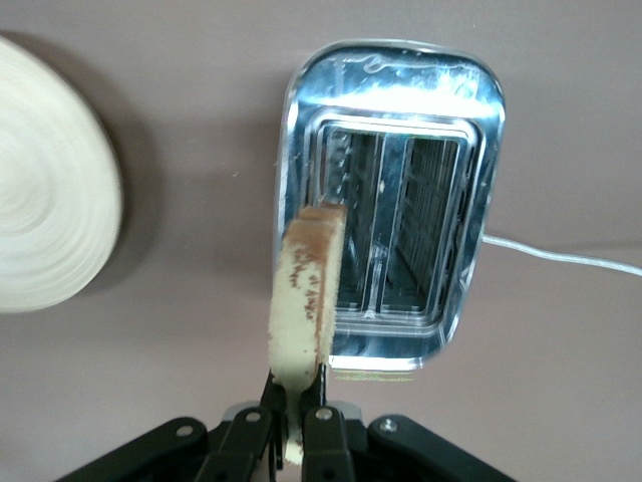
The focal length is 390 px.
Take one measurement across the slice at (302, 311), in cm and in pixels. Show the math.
True size ~ 9.6 cm
Endpoints: (286, 460), (314, 207)
Apparent size = sqrt((314 - 286)**2 + (460 - 207)**2) = 255 px
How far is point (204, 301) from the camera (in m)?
0.503
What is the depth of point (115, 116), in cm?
42.3
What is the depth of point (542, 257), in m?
0.494
